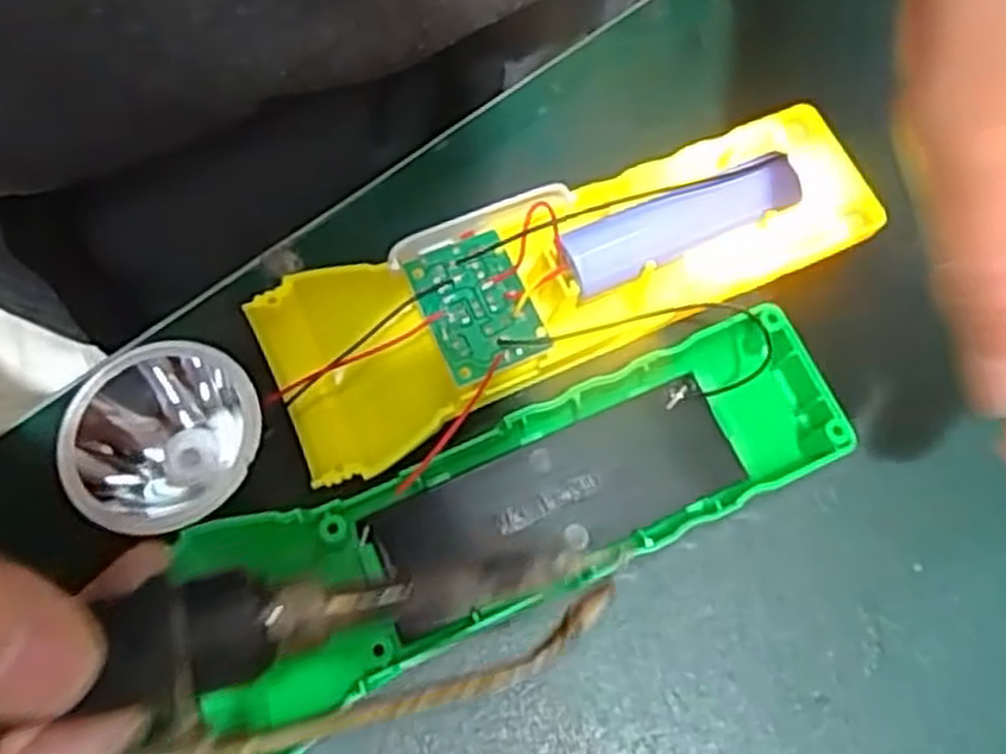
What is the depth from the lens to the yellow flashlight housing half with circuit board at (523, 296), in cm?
24.1
